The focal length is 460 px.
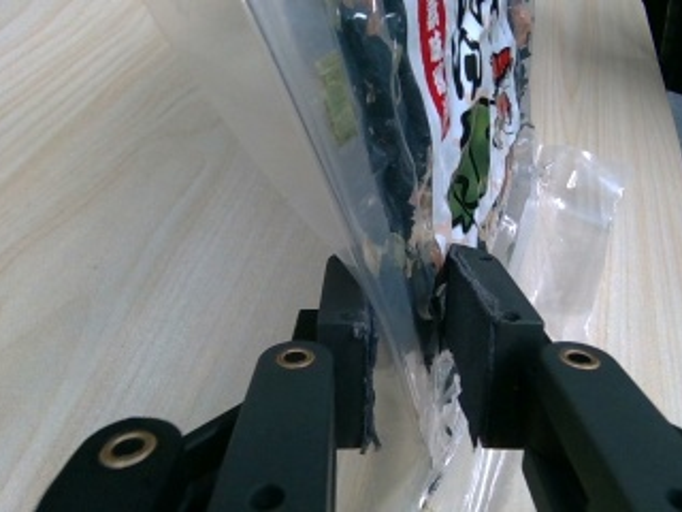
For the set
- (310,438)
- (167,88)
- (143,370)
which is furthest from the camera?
(167,88)

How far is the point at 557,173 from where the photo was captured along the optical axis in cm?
22.3

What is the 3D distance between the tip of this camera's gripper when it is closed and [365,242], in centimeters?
3.4

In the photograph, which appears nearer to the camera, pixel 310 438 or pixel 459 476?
pixel 310 438

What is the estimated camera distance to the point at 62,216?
17.1cm

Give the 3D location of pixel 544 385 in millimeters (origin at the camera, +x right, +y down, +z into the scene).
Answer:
(30, 19, 66)

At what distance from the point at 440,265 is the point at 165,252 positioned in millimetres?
106

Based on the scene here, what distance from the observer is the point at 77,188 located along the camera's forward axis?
17.9 cm

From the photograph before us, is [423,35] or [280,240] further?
[280,240]

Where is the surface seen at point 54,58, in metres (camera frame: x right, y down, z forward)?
(-0.131, -0.090, 0.219)

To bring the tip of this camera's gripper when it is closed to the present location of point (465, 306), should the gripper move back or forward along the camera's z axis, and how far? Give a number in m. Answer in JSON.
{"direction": "back", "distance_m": 0.024}

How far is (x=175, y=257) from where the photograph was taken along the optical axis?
167mm

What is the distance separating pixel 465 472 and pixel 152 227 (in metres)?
0.134

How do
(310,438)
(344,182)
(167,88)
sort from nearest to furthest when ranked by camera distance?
1. (310,438)
2. (344,182)
3. (167,88)

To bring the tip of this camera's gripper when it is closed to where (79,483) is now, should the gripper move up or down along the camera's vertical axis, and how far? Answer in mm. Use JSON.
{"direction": "down", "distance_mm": 18}

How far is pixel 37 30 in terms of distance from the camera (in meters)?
0.228

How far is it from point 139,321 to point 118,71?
131 millimetres

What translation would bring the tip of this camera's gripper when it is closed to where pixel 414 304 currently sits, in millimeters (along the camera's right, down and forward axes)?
(-1, 2, -18)

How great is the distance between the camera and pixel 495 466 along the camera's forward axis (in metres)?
0.129

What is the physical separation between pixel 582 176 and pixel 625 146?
4.6 cm

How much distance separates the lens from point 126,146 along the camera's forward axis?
0.194 meters

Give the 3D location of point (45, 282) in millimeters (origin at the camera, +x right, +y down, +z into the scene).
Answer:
(-96, 9, 155)

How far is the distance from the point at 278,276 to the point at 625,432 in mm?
129

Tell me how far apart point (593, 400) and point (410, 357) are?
4.3 cm

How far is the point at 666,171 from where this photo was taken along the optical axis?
0.237m

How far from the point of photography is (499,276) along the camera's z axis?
9.0cm

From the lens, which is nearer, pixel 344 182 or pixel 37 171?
pixel 344 182
